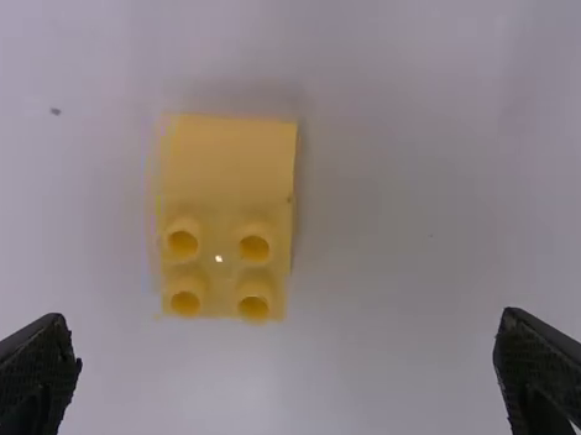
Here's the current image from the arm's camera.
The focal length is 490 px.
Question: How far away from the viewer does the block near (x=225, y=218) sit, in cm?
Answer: 10.8cm

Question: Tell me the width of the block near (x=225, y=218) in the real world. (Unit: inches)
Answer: 1.3in

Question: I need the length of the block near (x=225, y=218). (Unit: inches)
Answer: 1.9in

